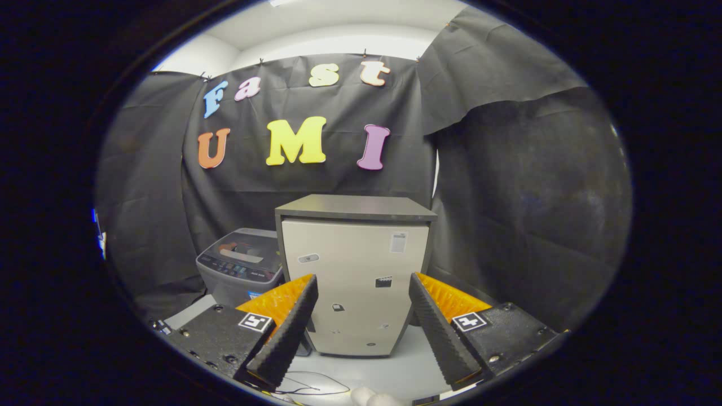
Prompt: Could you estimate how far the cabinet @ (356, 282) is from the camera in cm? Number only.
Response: 46.9

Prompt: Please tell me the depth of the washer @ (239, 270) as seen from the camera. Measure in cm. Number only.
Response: 47.1

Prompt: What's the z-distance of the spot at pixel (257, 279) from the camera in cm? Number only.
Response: 45.8

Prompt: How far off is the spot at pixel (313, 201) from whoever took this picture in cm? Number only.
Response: 56.0

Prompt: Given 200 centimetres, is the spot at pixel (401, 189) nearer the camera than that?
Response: Yes

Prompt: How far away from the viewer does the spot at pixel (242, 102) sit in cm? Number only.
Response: 81.5

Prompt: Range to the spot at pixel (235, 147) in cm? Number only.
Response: 89.8

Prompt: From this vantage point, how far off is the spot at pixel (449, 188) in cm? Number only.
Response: 88.6

